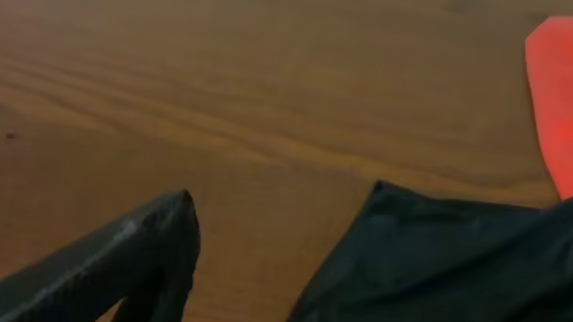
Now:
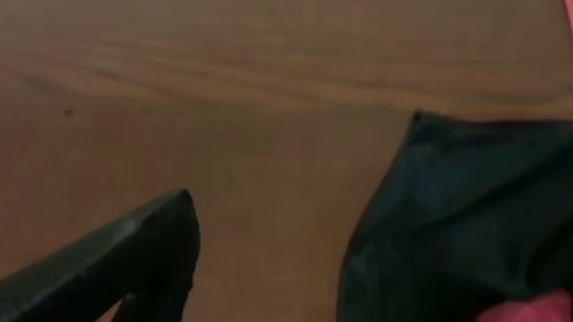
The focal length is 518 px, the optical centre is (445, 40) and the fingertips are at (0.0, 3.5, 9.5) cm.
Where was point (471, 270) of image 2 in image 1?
out of view
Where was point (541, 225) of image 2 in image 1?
[492, 311]
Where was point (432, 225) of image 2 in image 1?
[381, 299]
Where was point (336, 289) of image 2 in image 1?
out of view
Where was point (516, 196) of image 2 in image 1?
[469, 279]
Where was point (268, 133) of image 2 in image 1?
[222, 183]
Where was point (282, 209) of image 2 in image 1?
[227, 265]
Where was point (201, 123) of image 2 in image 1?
[153, 164]
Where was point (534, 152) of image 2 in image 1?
[490, 235]
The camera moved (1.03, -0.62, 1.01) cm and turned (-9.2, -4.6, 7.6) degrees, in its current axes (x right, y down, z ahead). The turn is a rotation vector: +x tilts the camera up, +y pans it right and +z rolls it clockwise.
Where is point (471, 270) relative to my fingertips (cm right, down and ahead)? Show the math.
Match in image 1: out of view, so can't triangulate
Estimated depth ≈ 23.6 cm
Right of the camera = (x - centre x) * depth / focal length = (471 - 445) * 23.6 / 518 = 1.2 cm
Down from the camera = (y - centre y) * depth / focal length = (270 - 40) * 23.6 / 518 = 10.5 cm
Offset = (right, down, depth) - fingertips = (1.2, 10.5, 23.6) - (0.0, 3.5, 9.5) = (1.2, 7.0, 14.1) cm
Between the fingers? no
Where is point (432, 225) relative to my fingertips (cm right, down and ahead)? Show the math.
Match in image 1: (381, 299)
Lens distortion: small
With the camera's turn undone = (381, 299) rotated by (9.2, 4.6, -7.6) degrees = (453, 204)
Disparity in x = 453 - 432 = 21 px
Pixels from centre = 453 - 445 = 8 px
Depth = (focal length * move right - pixels from centre * move ahead) / disparity = (518 * 1.03 - 8 * 1.01) / 21 = (533.54 - 8.08) / 21 = 525.46 / 21 = 25.0 cm
Right of the camera = (x - centre x) * depth / focal length = (432 - 445) * 25.0 / 518 = -0.6 cm
Down from the camera = (y - centre y) * depth / focal length = (225 - 40) * 25.0 / 518 = 8.9 cm
Offset = (right, down, depth) - fingertips = (-0.6, 8.9, 25.0) - (0.0, 3.5, 9.5) = (-0.6, 5.4, 15.5) cm
Between the fingers? no
